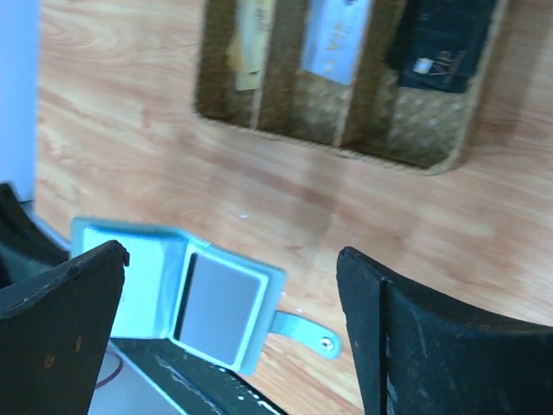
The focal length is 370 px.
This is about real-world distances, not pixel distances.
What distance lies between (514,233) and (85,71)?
607 millimetres

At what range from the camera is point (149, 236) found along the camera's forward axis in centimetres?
25.3

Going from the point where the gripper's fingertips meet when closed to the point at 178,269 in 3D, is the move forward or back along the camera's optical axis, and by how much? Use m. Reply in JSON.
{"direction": "forward", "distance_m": 0.114}

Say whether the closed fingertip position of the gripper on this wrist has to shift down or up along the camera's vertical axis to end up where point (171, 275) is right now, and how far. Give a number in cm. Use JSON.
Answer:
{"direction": "down", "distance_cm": 3.2}

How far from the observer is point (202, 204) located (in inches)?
18.79

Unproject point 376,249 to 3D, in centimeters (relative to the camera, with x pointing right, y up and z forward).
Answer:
(9.4, -4.0, 36.5)

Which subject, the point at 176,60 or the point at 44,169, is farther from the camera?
the point at 44,169

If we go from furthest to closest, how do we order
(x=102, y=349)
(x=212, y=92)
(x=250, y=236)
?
(x=250, y=236)
(x=212, y=92)
(x=102, y=349)

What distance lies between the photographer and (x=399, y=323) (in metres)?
0.090

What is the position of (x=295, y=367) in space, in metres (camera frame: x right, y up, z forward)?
(0.020, -0.188, 0.438)

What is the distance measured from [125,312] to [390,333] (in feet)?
0.740

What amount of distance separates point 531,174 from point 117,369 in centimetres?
67.2

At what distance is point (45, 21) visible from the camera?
608mm

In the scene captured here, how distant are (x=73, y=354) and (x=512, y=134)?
1.056 ft

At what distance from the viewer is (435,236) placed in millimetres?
336

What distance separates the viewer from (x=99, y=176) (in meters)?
0.591

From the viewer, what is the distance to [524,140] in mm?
293

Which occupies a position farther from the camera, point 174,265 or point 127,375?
point 127,375

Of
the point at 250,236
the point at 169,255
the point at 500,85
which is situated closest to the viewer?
the point at 169,255

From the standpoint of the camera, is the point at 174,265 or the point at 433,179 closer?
the point at 174,265

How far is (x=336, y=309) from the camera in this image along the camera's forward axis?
0.397 metres

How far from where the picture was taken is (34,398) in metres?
0.080

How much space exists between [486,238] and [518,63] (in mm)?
135

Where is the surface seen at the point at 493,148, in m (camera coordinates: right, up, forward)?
(0.169, 0.046, 0.304)

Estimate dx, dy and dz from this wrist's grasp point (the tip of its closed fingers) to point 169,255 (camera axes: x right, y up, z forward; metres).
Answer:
(-0.057, -0.017, 0.109)

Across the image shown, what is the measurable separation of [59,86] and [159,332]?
541mm

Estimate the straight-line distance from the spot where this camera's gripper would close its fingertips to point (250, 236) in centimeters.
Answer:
29.6
